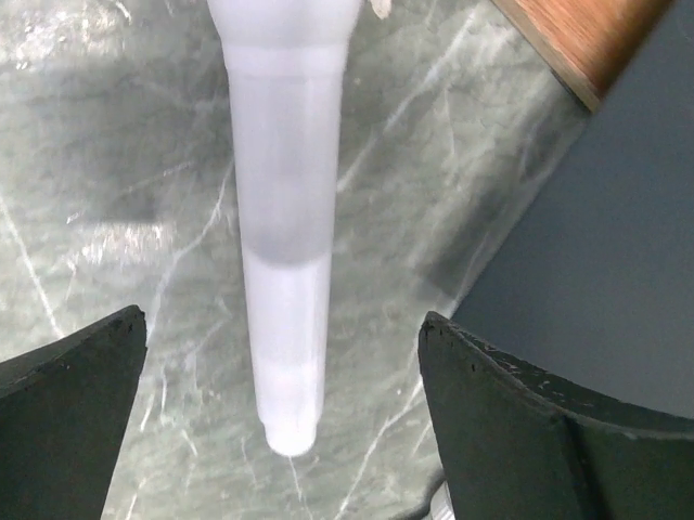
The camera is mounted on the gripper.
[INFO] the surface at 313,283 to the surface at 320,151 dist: 5 centimeters
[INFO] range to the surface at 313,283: 17 centimeters
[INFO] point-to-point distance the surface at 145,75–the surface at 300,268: 8 centimeters
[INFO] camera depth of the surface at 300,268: 16 centimeters
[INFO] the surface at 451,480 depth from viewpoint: 12 centimeters
